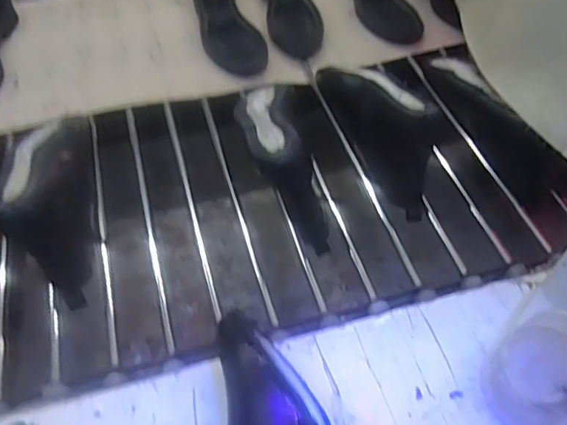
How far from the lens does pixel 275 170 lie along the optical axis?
0.589 m

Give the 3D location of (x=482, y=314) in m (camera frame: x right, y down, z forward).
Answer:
(0.212, 0.108, 0.550)

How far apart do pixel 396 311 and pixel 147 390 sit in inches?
10.29

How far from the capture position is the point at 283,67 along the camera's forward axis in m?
0.848

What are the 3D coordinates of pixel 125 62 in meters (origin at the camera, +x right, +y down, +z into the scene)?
(-0.262, -0.250, 0.856)

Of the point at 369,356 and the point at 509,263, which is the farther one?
the point at 509,263

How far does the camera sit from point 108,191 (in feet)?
2.828

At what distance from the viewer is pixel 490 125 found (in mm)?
683

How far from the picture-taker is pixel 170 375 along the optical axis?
0.526 meters

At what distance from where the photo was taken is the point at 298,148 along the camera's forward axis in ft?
1.908

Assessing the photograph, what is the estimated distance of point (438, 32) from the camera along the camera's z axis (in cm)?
86.5

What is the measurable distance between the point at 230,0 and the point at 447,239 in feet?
1.915

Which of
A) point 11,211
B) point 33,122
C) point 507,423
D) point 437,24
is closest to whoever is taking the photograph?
point 507,423

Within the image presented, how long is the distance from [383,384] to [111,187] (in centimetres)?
55.6

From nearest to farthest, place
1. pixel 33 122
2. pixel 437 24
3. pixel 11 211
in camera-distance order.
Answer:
pixel 11 211, pixel 33 122, pixel 437 24

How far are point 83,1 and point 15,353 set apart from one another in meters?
0.668

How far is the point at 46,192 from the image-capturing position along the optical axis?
58.1 cm

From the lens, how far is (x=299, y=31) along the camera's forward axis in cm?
89.5

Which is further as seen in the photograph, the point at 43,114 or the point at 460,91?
the point at 43,114

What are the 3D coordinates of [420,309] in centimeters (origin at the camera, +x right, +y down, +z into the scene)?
(14.6, 10.3, 55.3)

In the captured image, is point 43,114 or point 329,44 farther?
point 329,44

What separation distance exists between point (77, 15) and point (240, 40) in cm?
31.9

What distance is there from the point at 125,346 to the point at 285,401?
0.380 metres
